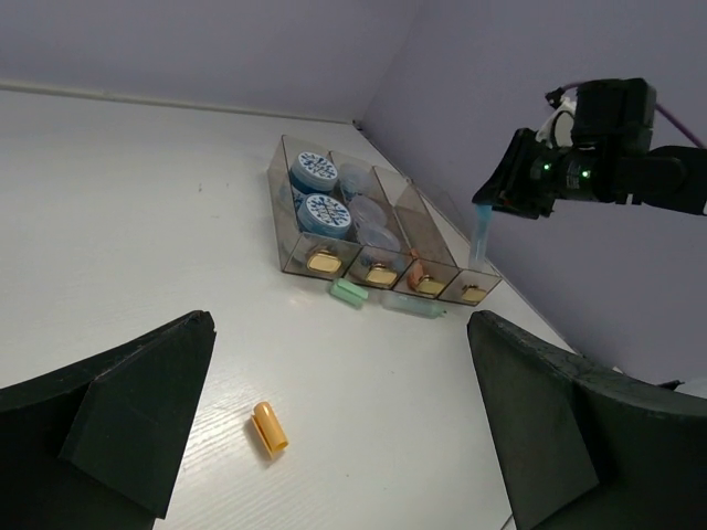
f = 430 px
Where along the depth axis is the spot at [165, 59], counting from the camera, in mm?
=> Roughly 622 millimetres.
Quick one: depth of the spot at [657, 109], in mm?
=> The camera is 616 millimetres from the spot at [657, 109].
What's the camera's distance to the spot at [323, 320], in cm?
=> Roughly 49.0 centimetres from the viewpoint.
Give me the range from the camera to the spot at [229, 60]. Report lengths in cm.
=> About 68.5 centimetres.
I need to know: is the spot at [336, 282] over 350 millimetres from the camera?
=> yes
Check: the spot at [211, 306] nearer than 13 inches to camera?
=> no
